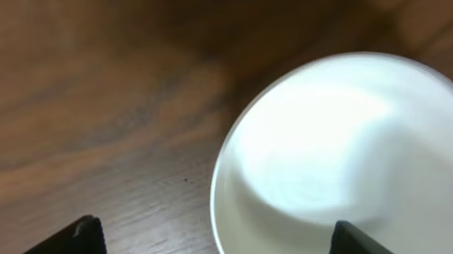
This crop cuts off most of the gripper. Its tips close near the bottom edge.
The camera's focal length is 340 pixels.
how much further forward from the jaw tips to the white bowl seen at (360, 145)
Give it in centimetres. 8.7 centimetres along the approach axis.
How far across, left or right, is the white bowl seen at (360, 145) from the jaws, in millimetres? Something like 78 millimetres to the right.
